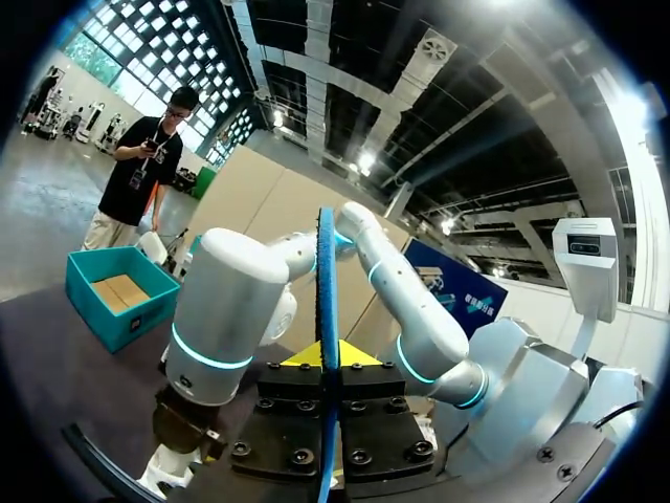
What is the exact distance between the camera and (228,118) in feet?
20.168

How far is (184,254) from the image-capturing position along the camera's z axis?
148.4 cm

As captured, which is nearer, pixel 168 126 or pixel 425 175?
pixel 168 126

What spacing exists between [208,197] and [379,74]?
4.189 m

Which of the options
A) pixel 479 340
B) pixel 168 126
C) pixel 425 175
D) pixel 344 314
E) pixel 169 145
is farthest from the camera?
pixel 425 175

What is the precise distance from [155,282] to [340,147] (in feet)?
24.887

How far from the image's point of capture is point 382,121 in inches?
174.17

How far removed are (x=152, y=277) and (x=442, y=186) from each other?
7.165 metres

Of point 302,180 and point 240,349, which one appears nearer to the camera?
point 240,349

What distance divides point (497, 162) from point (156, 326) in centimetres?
595.4

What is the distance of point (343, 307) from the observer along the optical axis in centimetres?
220.3

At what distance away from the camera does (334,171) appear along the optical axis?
7.839m

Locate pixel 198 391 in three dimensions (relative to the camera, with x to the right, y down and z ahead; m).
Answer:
(-0.141, 0.141, 0.169)

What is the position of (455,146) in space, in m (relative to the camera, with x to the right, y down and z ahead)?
(3.031, -2.731, 4.352)

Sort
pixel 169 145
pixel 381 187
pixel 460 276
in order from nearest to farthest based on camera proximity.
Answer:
pixel 169 145, pixel 460 276, pixel 381 187

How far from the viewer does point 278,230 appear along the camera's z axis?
2.367m

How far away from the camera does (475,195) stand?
531.9 cm

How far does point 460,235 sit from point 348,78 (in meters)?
6.494

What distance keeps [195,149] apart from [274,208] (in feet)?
20.554

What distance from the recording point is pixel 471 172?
15.369 ft

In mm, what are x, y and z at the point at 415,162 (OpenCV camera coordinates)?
(2460, -2817, 5894)

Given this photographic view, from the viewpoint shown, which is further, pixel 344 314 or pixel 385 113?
pixel 385 113

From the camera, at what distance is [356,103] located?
473.8 centimetres
